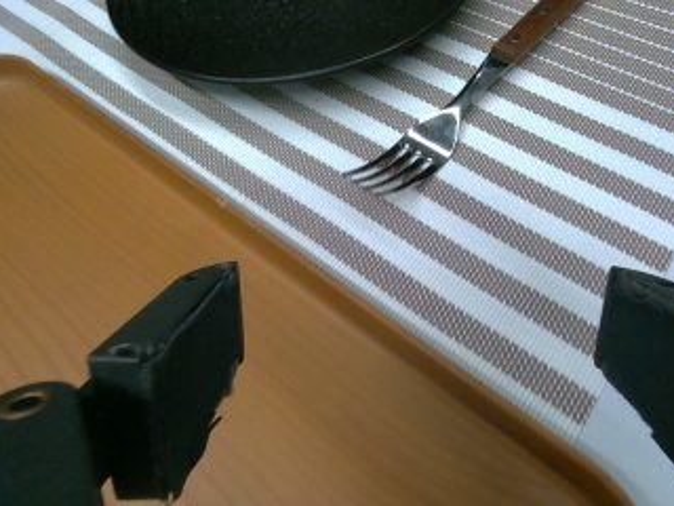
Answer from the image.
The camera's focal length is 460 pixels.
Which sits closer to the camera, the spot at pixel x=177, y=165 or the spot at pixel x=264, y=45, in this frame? the spot at pixel x=177, y=165
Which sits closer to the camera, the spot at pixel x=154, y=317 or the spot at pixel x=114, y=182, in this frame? the spot at pixel x=154, y=317
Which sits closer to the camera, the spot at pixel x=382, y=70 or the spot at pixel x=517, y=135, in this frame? the spot at pixel x=517, y=135
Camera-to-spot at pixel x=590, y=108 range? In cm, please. 20.3 centimeters
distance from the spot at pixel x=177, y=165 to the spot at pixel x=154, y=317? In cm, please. 14.4 centimeters
